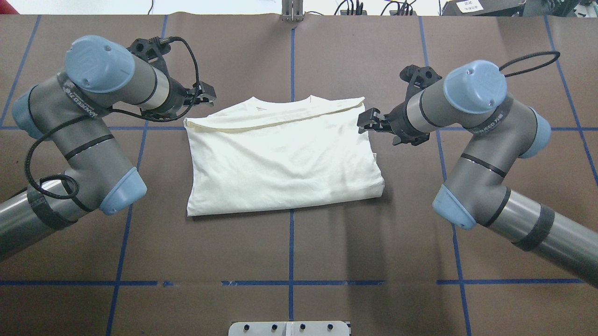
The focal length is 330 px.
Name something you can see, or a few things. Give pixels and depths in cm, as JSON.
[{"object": "aluminium frame post", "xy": [292, 10], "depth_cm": 99.1}, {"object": "black box on desk", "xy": [451, 8], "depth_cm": 111.8}]
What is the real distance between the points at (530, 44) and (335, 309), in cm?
98.4
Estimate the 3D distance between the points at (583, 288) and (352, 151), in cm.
62.5
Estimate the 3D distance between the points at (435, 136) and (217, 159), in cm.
58.9
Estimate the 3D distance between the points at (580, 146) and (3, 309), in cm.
148.9
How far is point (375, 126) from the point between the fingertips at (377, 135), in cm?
7.7
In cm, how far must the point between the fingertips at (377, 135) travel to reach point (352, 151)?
9.5
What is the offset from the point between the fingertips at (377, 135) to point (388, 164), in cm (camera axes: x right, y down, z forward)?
5.0, 6.7, 8.6
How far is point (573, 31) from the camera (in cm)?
103.0
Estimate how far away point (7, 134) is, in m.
0.88
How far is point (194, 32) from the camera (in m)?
1.02
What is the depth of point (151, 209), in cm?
81.6
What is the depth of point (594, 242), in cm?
47.7
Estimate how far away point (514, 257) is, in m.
0.79
